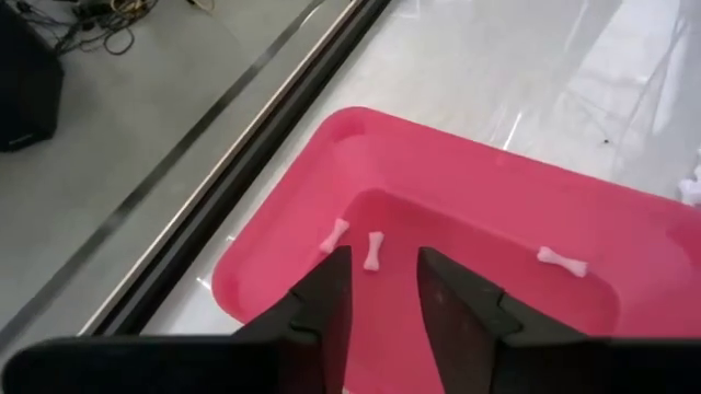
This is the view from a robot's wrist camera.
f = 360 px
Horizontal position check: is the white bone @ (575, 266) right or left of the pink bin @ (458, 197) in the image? Right
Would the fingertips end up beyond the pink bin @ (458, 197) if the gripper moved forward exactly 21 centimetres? Yes
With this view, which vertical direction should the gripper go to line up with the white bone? Down
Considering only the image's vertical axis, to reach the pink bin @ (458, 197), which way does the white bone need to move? Up
